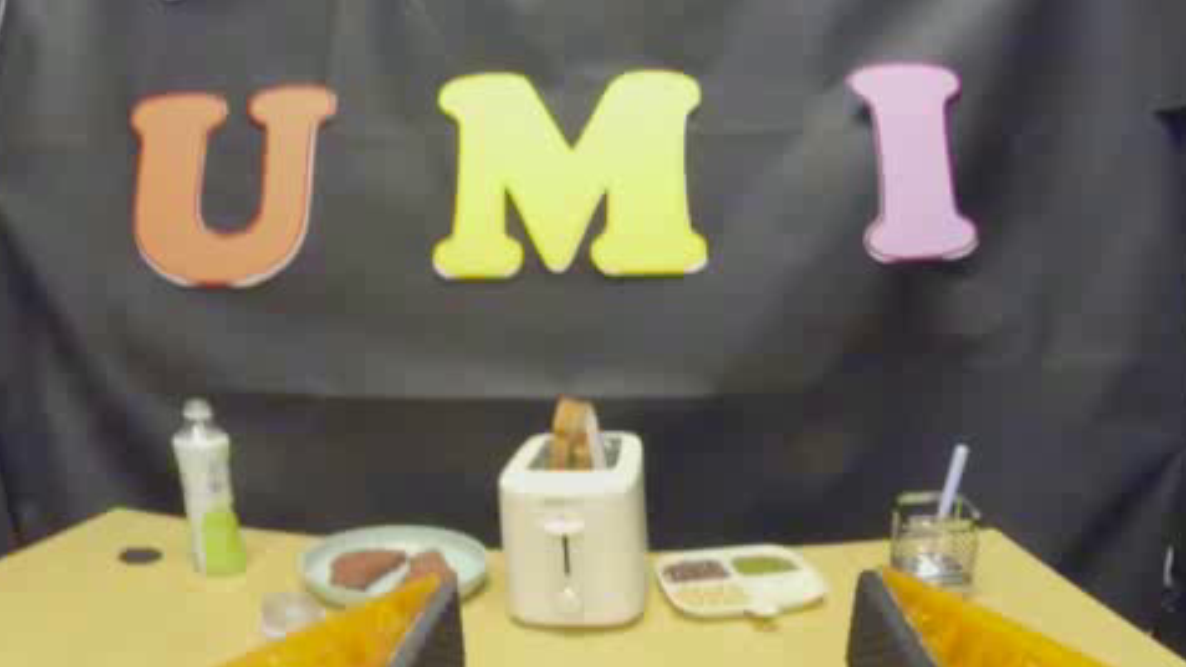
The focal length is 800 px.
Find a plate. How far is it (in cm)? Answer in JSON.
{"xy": [438, 536], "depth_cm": 80.7}
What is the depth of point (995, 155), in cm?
105.5
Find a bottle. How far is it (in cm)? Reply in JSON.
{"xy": [207, 456], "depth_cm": 70.4}
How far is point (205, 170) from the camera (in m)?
0.95
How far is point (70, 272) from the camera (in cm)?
88.9
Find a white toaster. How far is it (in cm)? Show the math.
Pixel: (573, 511)
Edge pixels: (501, 532), (646, 527)
Apparent size = √((646 - 501)² + (532 - 527)²) = 145 px
Real size ≈ 12.7 cm
Depth = focal length · real size / apparent size = 800 · 12.7 / 145 = 70.1 cm
